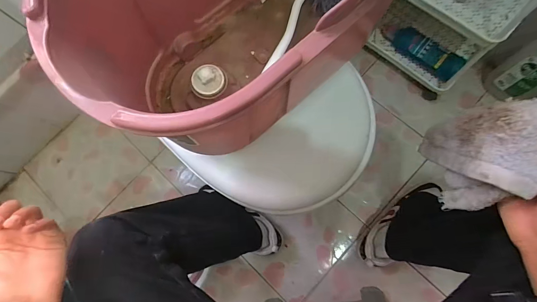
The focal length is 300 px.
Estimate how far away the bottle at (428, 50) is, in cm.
82.7
